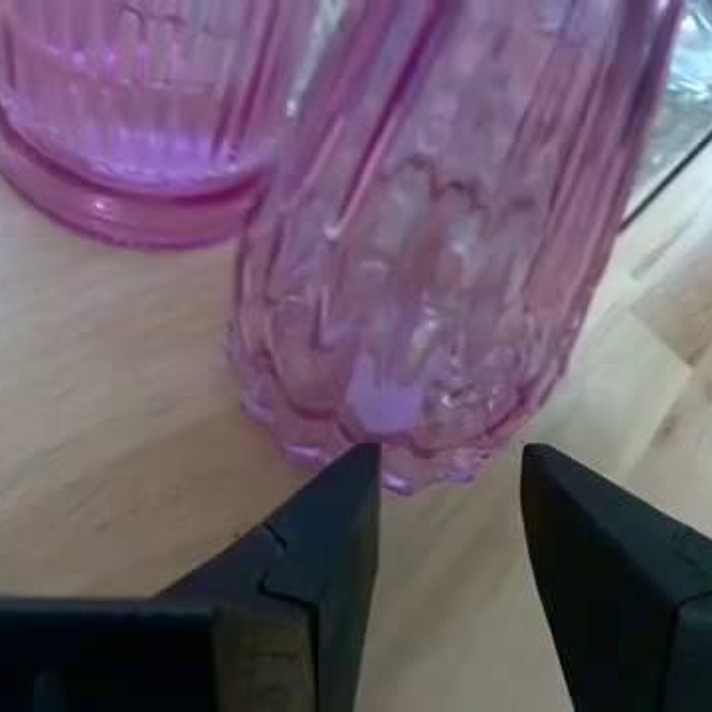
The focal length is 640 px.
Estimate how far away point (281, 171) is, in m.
0.101
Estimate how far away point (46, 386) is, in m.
0.118
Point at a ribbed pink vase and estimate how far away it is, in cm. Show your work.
Location: (426, 248)
Endpoints: (286, 166), (605, 266)
Span in the image = √((605 − 286)² + (266 − 166)²) = 334 px
Real span ≈ 5.3 cm
Depth = focal length × real span ÷ span in the image = 640 × 5.3 ÷ 334 = 10.2 cm
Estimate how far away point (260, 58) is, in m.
0.123
